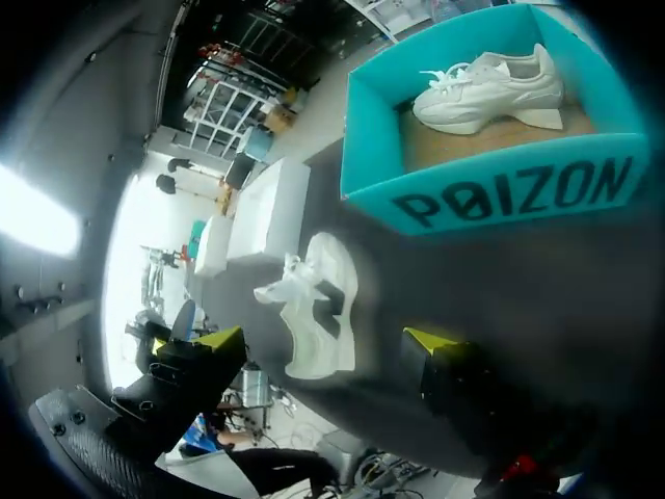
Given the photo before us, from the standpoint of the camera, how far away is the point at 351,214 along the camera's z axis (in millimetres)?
465

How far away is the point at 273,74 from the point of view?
8.333ft

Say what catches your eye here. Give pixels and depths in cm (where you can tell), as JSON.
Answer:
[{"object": "shoe", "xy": [316, 312], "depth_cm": 36.3}, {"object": "shoebox", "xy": [500, 192], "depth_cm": 16.4}, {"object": "white box", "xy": [270, 207]}]

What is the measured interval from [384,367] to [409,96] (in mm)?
515

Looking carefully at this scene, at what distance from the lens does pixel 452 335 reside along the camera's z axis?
25.5cm

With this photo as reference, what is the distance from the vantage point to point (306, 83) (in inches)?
115.74

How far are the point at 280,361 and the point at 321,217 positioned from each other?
41.6cm

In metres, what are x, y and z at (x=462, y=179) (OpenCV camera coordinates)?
(0.126, -0.066, 0.166)

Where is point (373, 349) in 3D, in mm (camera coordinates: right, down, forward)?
(83, 173, 351)

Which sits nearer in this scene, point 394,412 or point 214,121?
point 394,412

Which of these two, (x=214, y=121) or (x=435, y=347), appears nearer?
(x=435, y=347)

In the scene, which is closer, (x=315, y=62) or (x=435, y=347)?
(x=435, y=347)

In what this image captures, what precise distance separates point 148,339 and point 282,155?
9.955ft

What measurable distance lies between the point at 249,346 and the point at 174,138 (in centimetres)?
508.1

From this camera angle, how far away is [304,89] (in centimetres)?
287.9

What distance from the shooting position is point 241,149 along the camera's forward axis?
329.5 cm

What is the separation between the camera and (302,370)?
0.33 metres

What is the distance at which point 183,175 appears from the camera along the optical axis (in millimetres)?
3761
